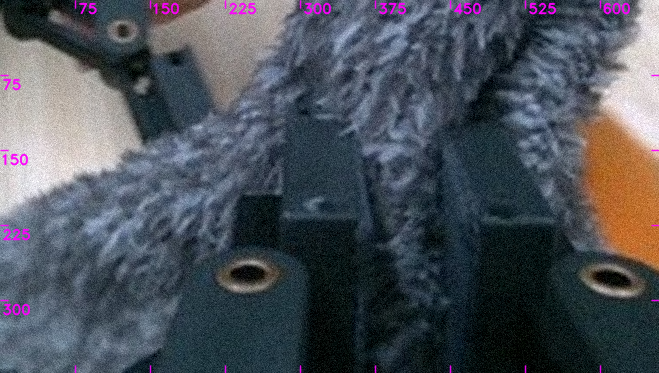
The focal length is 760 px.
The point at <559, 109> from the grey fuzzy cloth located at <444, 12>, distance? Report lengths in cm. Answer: 2.0 cm
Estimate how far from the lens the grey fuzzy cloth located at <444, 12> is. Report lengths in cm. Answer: 8.4 cm
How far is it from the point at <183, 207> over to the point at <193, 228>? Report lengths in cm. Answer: 0.3 cm
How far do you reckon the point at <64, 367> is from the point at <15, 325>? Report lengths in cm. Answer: 0.9 cm
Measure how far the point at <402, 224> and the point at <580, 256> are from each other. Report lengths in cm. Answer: 1.9 cm
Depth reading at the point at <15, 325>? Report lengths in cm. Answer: 9.5 cm
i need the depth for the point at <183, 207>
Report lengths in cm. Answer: 9.1 cm
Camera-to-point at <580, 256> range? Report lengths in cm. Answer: 7.4 cm
